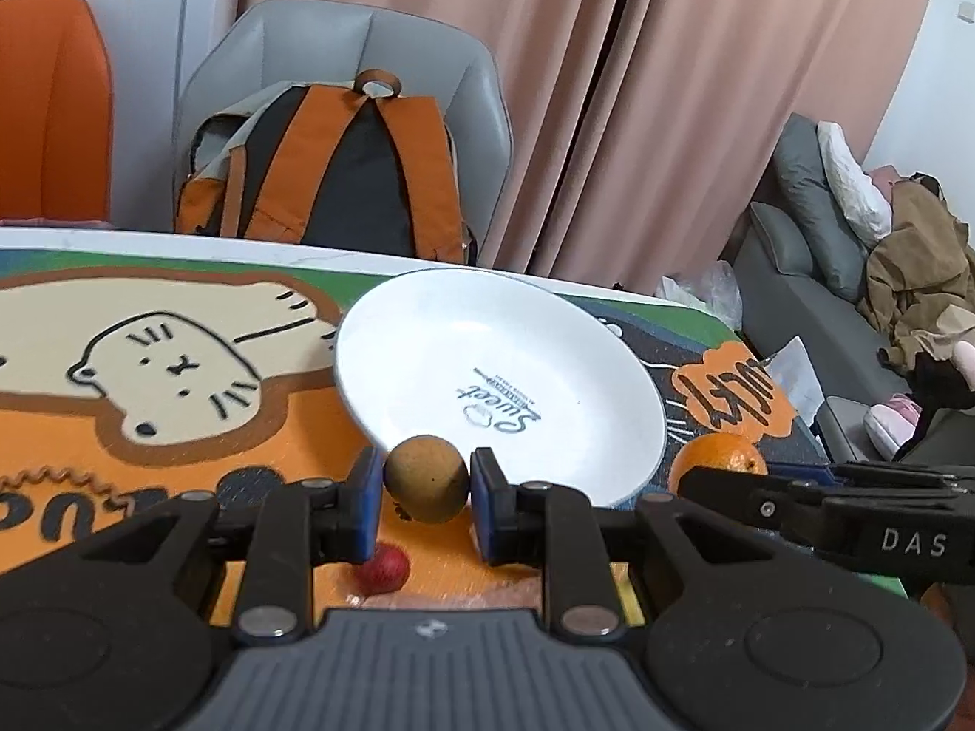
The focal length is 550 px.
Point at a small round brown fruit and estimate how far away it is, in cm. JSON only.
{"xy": [424, 476], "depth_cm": 12.7}
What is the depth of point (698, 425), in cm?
38.7
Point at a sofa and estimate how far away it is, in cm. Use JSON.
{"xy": [825, 281], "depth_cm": 164.8}
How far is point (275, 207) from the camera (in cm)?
61.1
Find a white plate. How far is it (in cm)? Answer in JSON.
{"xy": [436, 355], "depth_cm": 36.5}
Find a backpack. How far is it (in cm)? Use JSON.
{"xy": [324, 177], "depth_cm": 63.8}
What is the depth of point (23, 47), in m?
0.631
